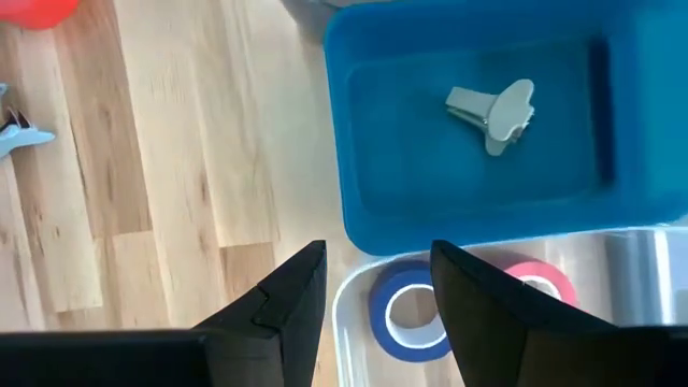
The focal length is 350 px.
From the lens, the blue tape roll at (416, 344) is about 22.4 cm away.
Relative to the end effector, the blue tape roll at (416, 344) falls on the right.
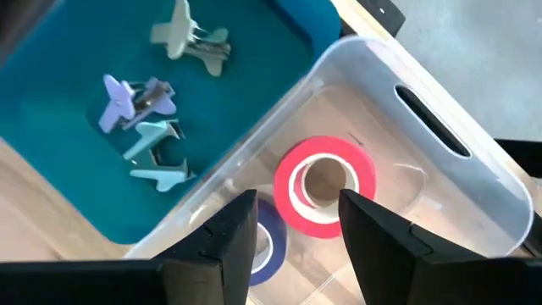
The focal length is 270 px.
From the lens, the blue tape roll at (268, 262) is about 19.7 cm away.
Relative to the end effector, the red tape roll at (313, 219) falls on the right.
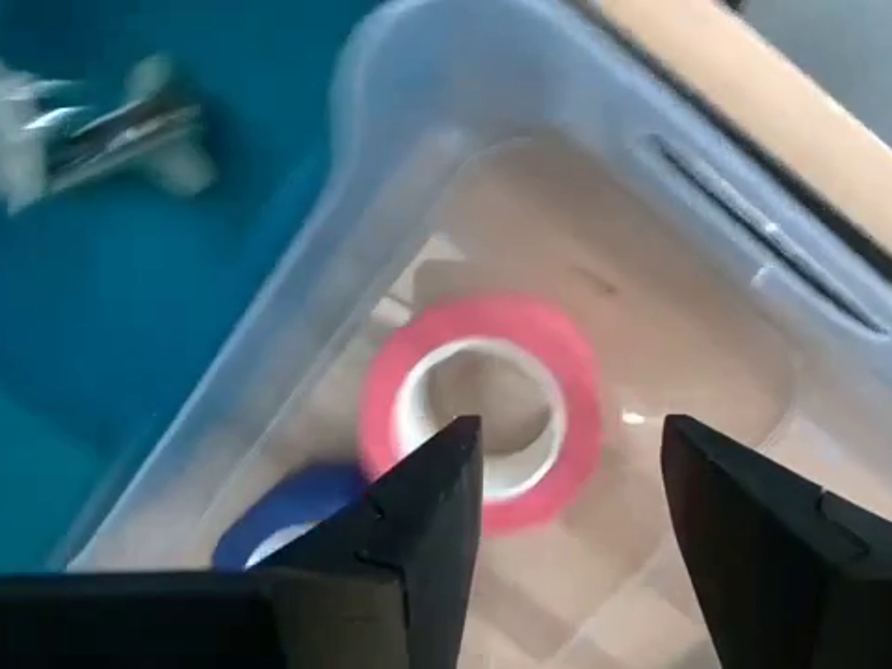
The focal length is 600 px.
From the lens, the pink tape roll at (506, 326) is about 14.5 cm away.
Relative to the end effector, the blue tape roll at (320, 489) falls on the left.
